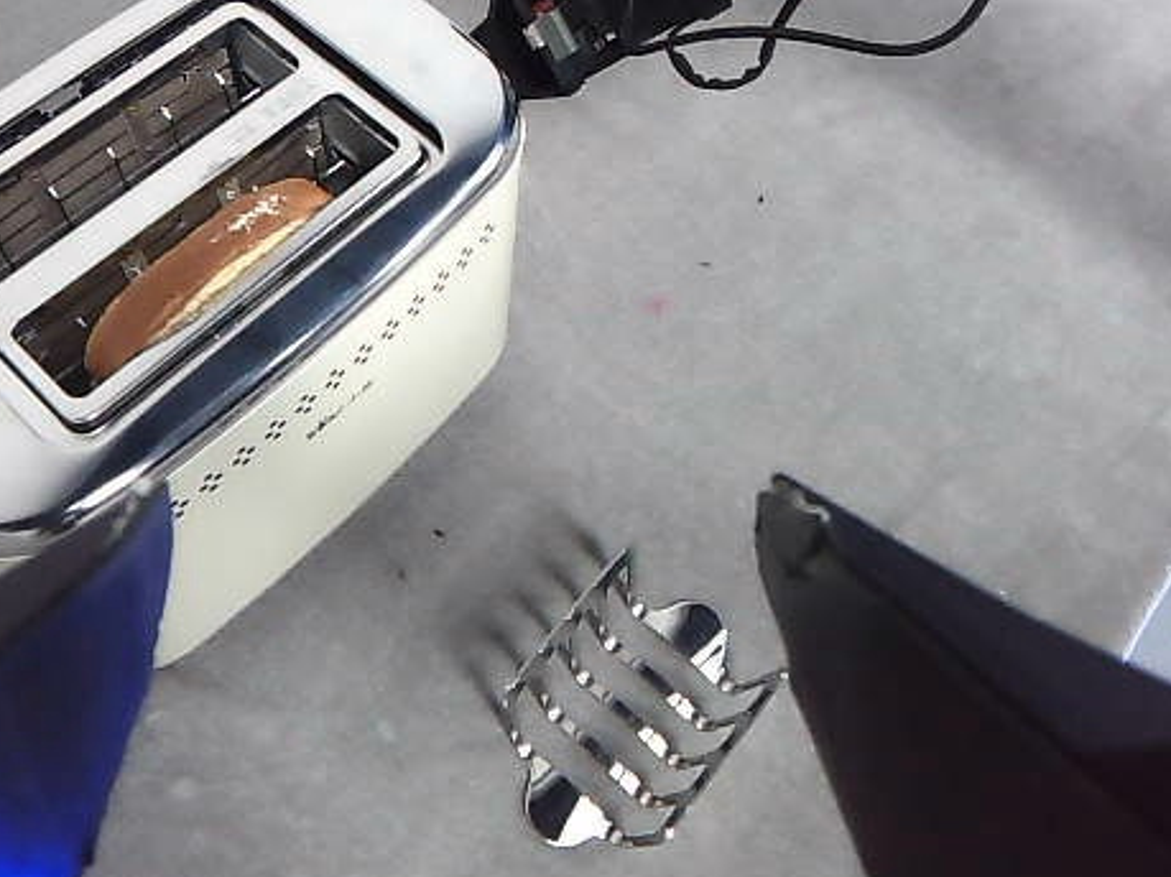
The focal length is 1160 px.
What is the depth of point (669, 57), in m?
0.669
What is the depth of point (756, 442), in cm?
54.4
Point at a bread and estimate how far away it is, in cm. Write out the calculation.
Location: (253, 225)
Opposite edges: (84, 361), (309, 181)
Span in the image = sqrt((309 - 84)^2 + (361 - 181)^2) = 288 px
Real span: about 9.9 cm
Depth = focal length * real span / span in the image = 1160 * 9.9 / 288 = 39.9 cm
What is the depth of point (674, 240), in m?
0.603
